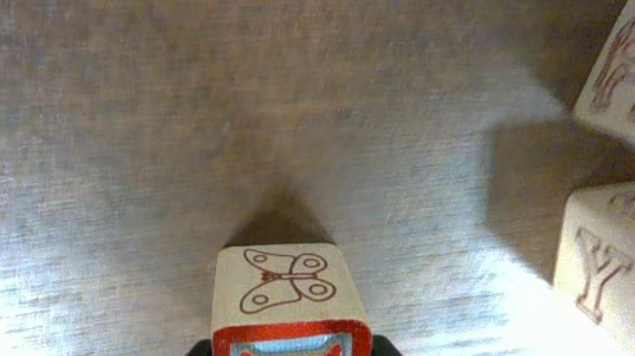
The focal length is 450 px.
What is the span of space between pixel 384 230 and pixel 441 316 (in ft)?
0.106

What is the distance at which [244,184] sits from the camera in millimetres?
102

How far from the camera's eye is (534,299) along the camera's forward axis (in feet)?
0.409

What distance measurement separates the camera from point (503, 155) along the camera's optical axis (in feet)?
0.357

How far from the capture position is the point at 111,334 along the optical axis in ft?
0.363

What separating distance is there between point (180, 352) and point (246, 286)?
0.039 meters

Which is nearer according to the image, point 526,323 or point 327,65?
point 327,65

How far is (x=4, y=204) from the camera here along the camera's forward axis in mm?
96

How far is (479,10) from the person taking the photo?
0.317 feet

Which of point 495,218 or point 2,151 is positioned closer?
point 2,151

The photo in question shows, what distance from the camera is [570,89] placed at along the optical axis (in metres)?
0.105

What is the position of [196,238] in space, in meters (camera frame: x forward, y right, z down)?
(0.105, -0.029, 0.015)

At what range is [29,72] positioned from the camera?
0.088 m

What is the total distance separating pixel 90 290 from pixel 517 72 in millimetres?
112

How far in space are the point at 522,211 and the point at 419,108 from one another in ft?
0.128

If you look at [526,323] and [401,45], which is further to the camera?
[526,323]

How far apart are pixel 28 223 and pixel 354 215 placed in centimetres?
7.5

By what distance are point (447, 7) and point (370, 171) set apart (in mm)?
38

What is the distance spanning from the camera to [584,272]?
110 mm

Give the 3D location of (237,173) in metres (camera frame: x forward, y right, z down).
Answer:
(0.101, -0.018, -0.001)

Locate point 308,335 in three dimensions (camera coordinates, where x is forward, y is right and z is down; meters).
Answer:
(0.083, -0.002, 0.030)
